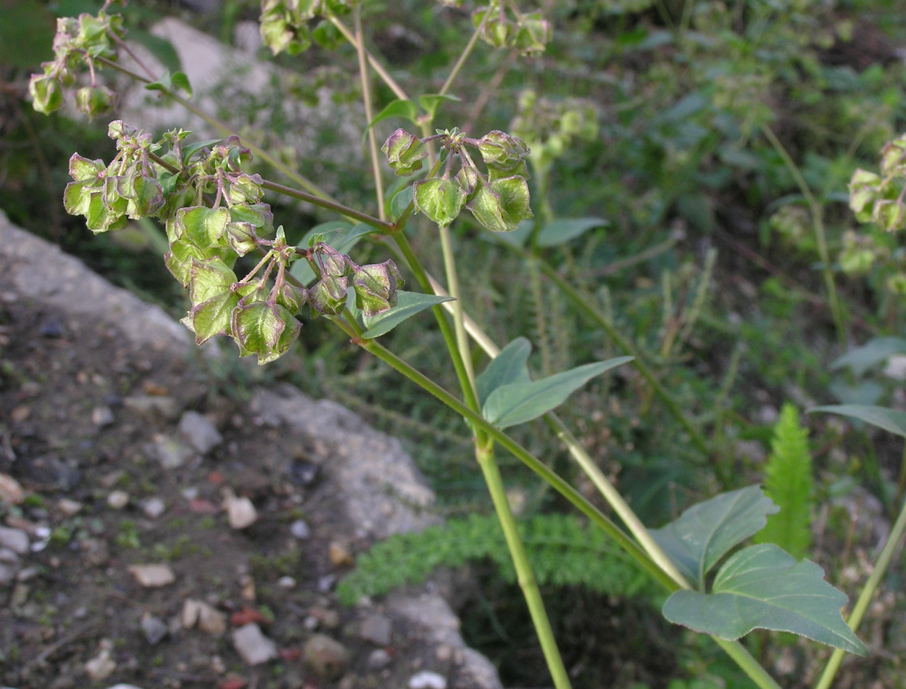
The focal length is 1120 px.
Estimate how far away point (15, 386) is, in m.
0.43
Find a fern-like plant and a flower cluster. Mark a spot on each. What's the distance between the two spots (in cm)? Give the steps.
Fern-like plant: pixel (486, 541), depth: about 40.9 cm
Flower cluster: pixel (222, 238), depth: about 25.6 cm
Offset in the image plane: about 11.6 cm
Depth offset = 40.9 - 25.6 = 15.3 cm
Total distance = sqrt(offset in the image plane^2 + depth offset^2) = sqrt(11.6^2 + 15.3^2) = 19.2 cm
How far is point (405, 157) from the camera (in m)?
0.27
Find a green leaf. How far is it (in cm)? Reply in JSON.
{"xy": [767, 601], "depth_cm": 29.0}
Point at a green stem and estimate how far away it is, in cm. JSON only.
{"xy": [817, 231], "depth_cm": 50.2}
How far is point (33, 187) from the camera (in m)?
0.56
